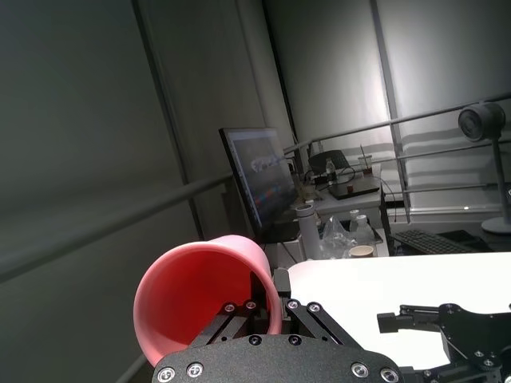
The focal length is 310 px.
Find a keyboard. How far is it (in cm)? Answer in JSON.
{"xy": [423, 238], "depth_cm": 118.8}
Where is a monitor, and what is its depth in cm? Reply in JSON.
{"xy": [259, 183], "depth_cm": 112.8}
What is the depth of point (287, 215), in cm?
134.6
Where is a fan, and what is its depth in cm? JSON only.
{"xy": [482, 124], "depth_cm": 214.5}
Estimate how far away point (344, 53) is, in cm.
289.0
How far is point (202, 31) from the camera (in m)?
1.738
